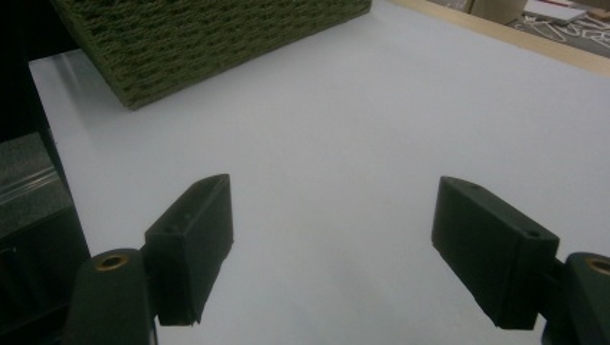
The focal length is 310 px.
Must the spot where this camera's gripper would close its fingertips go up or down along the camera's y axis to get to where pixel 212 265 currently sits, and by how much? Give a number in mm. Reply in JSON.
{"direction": "down", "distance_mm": 19}

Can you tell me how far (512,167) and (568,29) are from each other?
7.282ft

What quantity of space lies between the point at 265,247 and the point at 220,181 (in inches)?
5.03

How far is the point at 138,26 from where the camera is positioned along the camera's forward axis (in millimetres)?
295

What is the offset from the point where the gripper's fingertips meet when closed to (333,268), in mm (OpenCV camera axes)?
(10, 57, 95)

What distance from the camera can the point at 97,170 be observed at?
0.28m

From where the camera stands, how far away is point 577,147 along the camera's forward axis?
0.892 ft

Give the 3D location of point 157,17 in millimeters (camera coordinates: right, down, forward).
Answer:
(-142, -150, 301)

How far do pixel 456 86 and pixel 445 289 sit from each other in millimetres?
234

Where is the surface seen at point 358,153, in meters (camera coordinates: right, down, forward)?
(0.048, -0.017, 0.278)

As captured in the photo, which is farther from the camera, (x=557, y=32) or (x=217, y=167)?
(x=557, y=32)

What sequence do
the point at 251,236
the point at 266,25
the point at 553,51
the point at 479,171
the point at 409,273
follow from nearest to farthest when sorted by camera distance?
the point at 409,273 < the point at 251,236 < the point at 479,171 < the point at 266,25 < the point at 553,51

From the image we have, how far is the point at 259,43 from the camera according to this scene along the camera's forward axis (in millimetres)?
391

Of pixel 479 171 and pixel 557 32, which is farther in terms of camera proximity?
pixel 557 32

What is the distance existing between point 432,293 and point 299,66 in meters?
0.29

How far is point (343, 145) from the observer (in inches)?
11.24

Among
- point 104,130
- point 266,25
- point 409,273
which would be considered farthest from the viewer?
point 266,25

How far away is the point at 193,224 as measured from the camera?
75mm

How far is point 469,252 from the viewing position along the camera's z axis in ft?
0.28

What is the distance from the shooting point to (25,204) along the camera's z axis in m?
1.09

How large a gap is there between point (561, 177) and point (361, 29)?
310mm

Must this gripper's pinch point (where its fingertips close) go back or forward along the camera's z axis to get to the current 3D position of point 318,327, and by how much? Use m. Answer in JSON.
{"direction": "forward", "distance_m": 0.071}

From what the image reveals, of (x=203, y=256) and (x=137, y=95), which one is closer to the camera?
(x=203, y=256)

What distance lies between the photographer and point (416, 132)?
0.29m

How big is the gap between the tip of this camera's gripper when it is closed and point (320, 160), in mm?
163

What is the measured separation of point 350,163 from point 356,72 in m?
0.15

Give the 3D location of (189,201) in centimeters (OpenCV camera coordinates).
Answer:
(-3.1, 0.8, 8.5)
